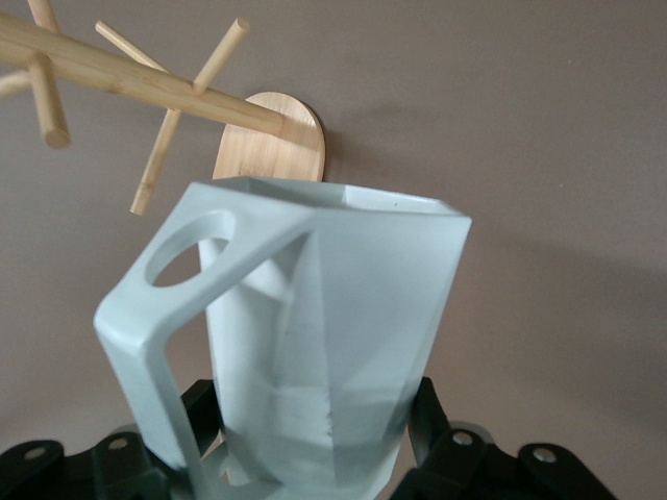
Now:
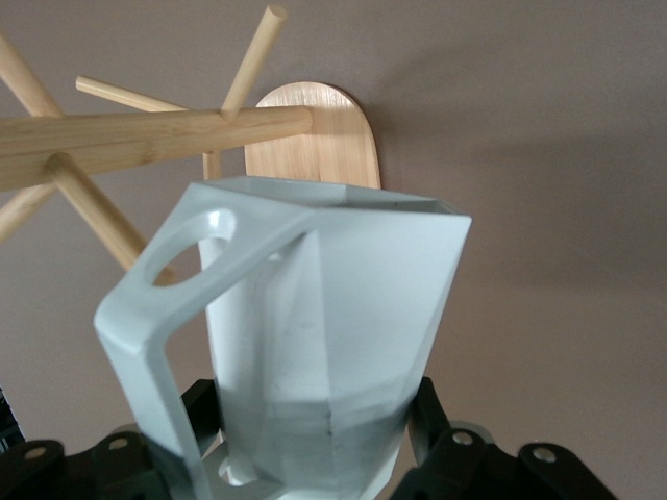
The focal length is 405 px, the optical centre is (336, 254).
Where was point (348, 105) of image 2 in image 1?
[312, 124]
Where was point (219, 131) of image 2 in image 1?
[184, 96]
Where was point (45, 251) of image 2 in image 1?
[32, 161]
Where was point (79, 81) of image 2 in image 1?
[99, 24]
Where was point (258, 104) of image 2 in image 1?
[245, 98]
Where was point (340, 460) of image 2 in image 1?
moved
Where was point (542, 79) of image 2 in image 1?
[459, 155]
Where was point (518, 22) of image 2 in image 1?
[454, 106]
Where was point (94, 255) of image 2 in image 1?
[72, 179]
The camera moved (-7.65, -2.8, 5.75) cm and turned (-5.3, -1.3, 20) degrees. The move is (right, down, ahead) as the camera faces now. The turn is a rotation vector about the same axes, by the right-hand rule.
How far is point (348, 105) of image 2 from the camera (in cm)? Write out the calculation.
In image 1: (312, 124)
Lens distortion: small
With the camera's turn undone = (312, 124) rotated by (5.3, 1.3, -20) degrees = (269, 98)
Parallax in x = 269 - 348 = -79 px
Pixels from centre = 269 - 336 = -67 px
Depth = (focal length * move right - pixels from centre * move ahead) / parallax = (405 * (-7.65) - (-67) * 5.75) / (-79) = (-3098.25 - (-385.25)) / (-79) = -2713 / (-79) = 34.3 cm
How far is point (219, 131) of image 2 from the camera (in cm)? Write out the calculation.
In image 1: (184, 96)
Lens distortion: small
With the camera's turn undone = (184, 96) rotated by (5.3, 1.3, -20) degrees = (137, 116)
Parallax in x = 137 - 219 = -82 px
Pixels from centre = 137 - 336 = -199 px
Depth = (focal length * move right - pixels from centre * move ahead) / parallax = (405 * (-7.65) - (-199) * 5.75) / (-82) = (-3098.25 - (-1144.25)) / (-82) = -1954 / (-82) = 23.8 cm
